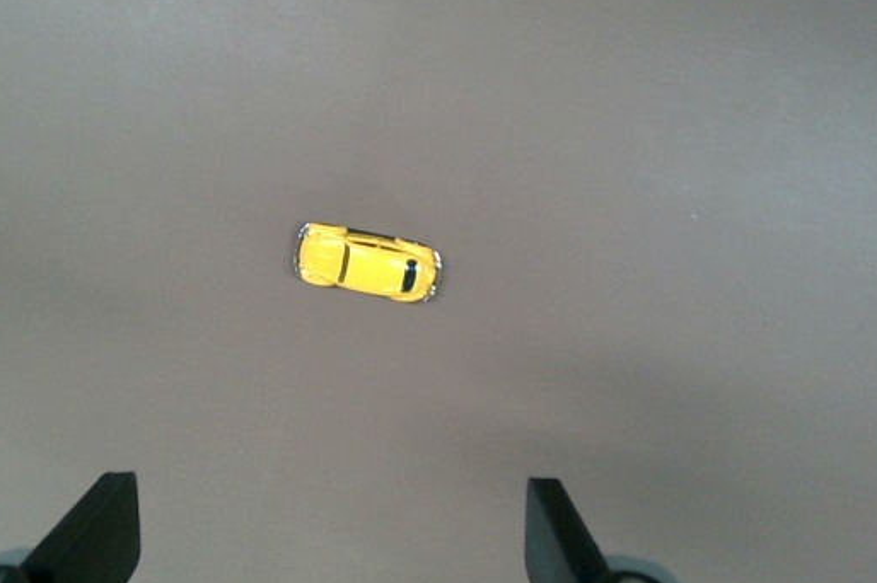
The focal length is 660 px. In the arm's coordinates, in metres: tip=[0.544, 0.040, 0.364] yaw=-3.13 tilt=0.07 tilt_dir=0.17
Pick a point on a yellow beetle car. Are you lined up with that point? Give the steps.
Yellow beetle car: at (398, 270)
Spot straight below the gripper: (392, 275)
Gap right in the picture ≈ 0.005 m
Gap up in the picture ≈ 0.004 m
Picture right, in the arm's axes = (cos(yaw), sin(yaw)) = (cos(-3.13), sin(-3.13)) = (-1.000, -0.012)
Picture up, in the arm's axes = (-sin(yaw), cos(yaw)) = (0.012, -1.000)
Move = gap right × picture right + gap up × picture up = 0.005 × (-1.000, -0.012) + 0.004 × (0.012, -1.000) = (-0.005, -0.004) m
Target = tip + move = (0.544, 0.040) + (-0.005, -0.004) = (0.539, 0.036) m
Distance to move = √((-0.005)² + (-0.004)²) = 0.006 m
Lined up (within 0.02 m)? 0.006 < 0.02, so yes
